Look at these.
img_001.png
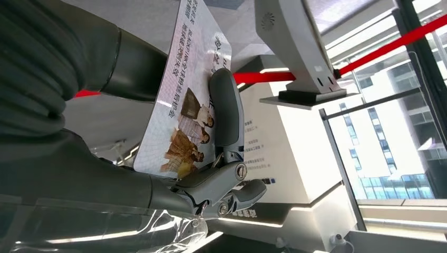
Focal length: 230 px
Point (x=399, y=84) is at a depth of 3.03 m.
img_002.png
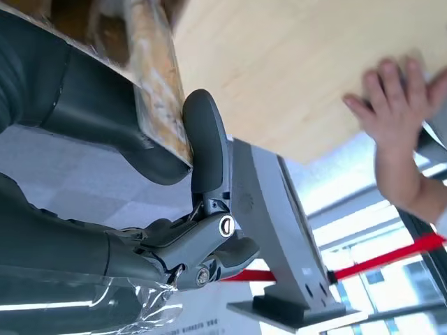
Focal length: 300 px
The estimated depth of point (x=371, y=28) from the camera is 0.35 m.
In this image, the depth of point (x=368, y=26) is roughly 0.35 m.
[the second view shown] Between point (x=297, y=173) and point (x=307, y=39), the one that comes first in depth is point (x=307, y=39).
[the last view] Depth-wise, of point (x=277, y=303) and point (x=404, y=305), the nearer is point (x=277, y=303).
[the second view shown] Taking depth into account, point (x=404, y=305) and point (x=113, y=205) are 3.04 m apart.
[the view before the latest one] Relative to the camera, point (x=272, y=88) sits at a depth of 3.10 m.
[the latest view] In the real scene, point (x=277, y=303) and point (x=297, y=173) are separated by 1.52 m, point to point.
